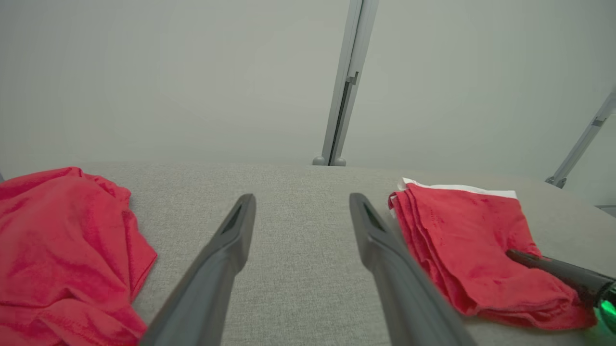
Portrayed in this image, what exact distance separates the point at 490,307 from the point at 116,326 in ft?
0.81

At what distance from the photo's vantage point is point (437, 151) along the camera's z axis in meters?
0.83

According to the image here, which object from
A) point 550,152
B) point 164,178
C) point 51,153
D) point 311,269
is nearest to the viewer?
point 311,269

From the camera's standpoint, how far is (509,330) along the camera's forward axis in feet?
0.62

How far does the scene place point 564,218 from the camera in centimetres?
37.0

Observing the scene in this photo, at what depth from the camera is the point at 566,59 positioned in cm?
71.5

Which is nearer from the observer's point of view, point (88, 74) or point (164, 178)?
point (164, 178)

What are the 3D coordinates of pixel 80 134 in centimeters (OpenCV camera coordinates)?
(-60.4, -13.3, 60.0)

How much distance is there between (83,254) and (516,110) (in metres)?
1.12

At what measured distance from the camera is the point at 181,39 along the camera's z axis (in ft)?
1.76

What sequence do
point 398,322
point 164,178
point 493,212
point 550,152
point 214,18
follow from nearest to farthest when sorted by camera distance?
point 398,322 → point 493,212 → point 164,178 → point 214,18 → point 550,152

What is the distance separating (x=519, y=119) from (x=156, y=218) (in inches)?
43.59

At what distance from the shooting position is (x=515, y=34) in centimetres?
65.1

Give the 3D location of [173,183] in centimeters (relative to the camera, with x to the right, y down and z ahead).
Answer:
(-18.0, -0.1, 31.5)

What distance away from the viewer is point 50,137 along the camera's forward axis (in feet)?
1.93

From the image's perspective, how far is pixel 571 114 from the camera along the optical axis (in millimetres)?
837

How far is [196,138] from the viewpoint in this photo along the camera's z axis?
2.183 feet

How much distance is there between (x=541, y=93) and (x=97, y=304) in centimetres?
118.1

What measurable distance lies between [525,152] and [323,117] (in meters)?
0.84

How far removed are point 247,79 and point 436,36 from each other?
52.0 cm

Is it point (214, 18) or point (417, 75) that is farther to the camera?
point (417, 75)

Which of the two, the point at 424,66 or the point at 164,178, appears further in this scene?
the point at 424,66

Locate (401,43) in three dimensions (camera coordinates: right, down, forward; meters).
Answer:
(0.248, -0.378, 0.622)
